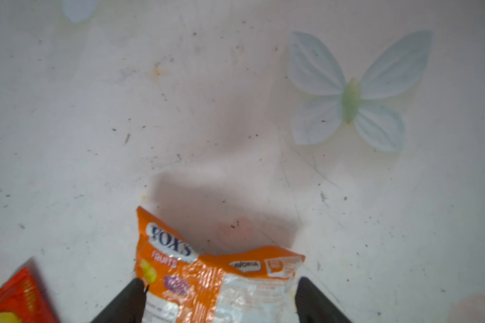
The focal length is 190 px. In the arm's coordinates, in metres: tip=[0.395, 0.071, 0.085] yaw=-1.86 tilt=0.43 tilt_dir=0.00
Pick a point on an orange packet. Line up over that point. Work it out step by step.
Orange packet: at (214, 297)
Going straight down, the gripper lands at: (223, 258)
Offset right in the image: about -0.006 m
Offset up in the image: about -0.023 m
Image right, in the arm's axes = (cos(yaw), sin(yaw)) = (cos(-1.86), sin(-1.86)) = (-0.285, -0.958)
Image up, in the arm's axes = (-sin(yaw), cos(yaw)) = (0.958, -0.285)
Move = offset right * image right + offset up * image up = -0.006 * (-0.285, -0.958) + (-0.023) * (0.958, -0.285) = (-0.020, 0.012) m
Target = tip + move = (0.395, 0.071) + (-0.020, 0.012) = (0.375, 0.083) m
Distance to move = sqrt((-0.020)^2 + 0.012^2) = 0.023 m
Already lined up (within 0.02 m)? 0.023 >= 0.02, so no
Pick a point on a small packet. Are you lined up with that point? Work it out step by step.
Small packet: at (13, 316)
Going straight down, the gripper lands at: (223, 258)
Offset right in the image: about -0.196 m
Offset up in the image: about -0.071 m
Image right, in the arm's axes = (cos(yaw), sin(yaw)) = (cos(-1.86), sin(-1.86)) = (-0.285, -0.958)
Image up, in the arm's axes = (-sin(yaw), cos(yaw)) = (0.958, -0.285)
Move = offset right * image right + offset up * image up = -0.196 * (-0.285, -0.958) + (-0.071) * (0.958, -0.285) = (-0.012, 0.208) m
Target = tip + move = (0.395, 0.071) + (-0.012, 0.208) = (0.383, 0.279) m
Distance to move = sqrt((-0.012)^2 + 0.208^2) = 0.208 m
Lined up (within 0.02 m)? 0.208 >= 0.02, so no
